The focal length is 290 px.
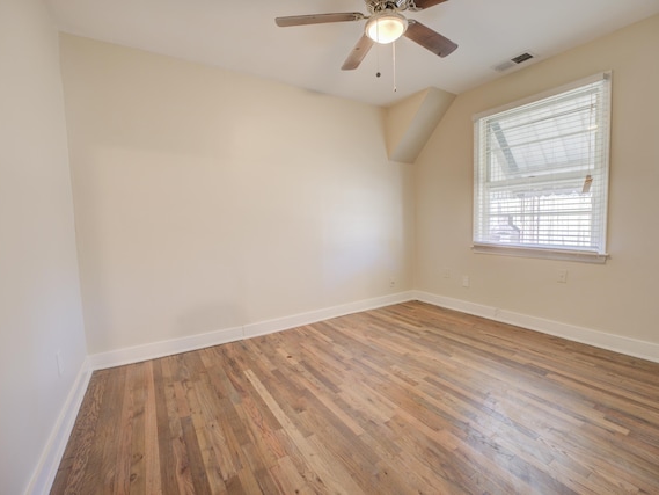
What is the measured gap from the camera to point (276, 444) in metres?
1.53

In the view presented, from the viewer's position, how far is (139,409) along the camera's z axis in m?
1.87

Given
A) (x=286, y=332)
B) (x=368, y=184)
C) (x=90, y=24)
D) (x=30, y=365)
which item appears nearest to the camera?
(x=30, y=365)

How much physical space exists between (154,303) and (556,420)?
3.01 metres

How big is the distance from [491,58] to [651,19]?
3.46 feet

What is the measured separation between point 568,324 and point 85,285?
4205 mm

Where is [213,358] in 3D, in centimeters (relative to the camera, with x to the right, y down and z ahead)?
(-100, 96, 254)

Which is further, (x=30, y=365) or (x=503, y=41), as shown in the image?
(x=503, y=41)

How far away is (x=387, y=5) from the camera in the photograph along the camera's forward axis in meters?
1.72

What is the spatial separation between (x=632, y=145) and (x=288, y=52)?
2.92 metres

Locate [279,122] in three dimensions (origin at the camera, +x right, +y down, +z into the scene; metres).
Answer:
(-0.52, -1.32, 3.10)

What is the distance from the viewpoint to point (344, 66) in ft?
7.48

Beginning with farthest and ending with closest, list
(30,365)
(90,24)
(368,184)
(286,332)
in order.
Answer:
1. (368,184)
2. (286,332)
3. (90,24)
4. (30,365)

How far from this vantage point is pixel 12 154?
52.0 inches

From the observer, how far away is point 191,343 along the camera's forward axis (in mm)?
2717

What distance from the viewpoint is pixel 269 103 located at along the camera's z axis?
303cm

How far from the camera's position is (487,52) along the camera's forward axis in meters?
2.57

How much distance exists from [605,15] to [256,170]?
3.06 metres

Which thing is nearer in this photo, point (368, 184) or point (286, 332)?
point (286, 332)

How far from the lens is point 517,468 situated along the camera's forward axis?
4.32 feet

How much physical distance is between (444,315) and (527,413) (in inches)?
70.2

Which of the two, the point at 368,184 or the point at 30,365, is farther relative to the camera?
the point at 368,184

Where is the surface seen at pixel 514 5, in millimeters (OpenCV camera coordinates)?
(1281, -1669, 1985)
